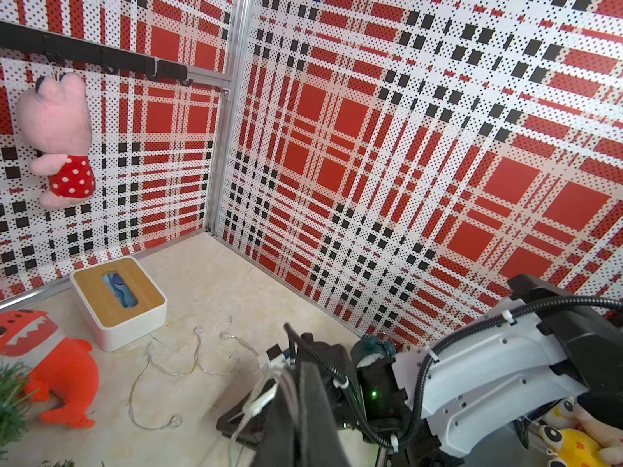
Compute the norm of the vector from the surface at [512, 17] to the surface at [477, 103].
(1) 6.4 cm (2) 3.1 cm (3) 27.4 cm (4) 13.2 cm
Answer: (4) 13.2 cm
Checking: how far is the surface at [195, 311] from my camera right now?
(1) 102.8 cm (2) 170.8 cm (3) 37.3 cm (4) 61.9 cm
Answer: (4) 61.9 cm
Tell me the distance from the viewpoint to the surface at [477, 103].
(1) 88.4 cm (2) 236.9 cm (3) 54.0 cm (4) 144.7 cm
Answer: (3) 54.0 cm
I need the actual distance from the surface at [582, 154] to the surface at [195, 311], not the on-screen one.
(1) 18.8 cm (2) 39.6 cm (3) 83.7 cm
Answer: (3) 83.7 cm
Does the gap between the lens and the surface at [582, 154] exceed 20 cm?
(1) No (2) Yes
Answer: (2) Yes
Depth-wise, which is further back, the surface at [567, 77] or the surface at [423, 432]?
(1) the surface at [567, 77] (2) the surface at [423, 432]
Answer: (1) the surface at [567, 77]
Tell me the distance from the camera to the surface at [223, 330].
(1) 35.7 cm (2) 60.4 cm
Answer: (2) 60.4 cm
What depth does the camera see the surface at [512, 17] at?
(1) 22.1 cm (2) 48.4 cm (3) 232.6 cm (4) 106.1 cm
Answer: (2) 48.4 cm
